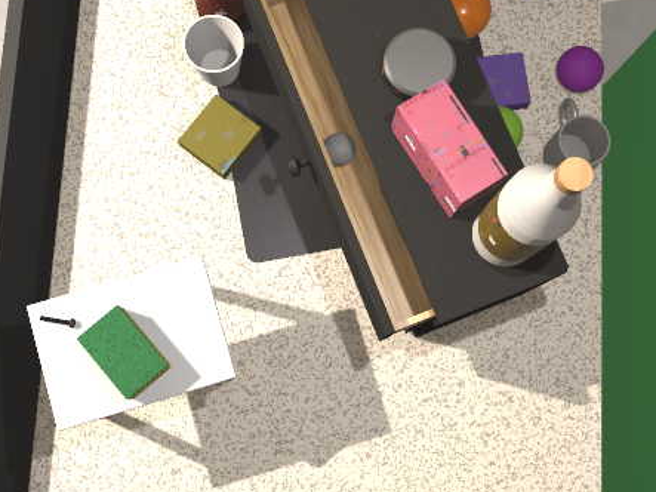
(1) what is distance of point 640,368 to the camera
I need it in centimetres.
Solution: 176.0cm
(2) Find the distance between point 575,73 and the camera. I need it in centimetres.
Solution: 134.5cm
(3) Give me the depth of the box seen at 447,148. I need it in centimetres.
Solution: 104.7cm
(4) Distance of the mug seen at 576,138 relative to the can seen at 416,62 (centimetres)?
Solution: 38.1cm
